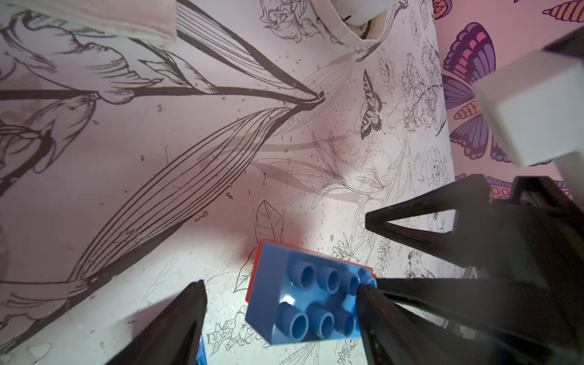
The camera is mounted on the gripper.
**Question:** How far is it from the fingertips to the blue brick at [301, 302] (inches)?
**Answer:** I estimate 0.6 inches.

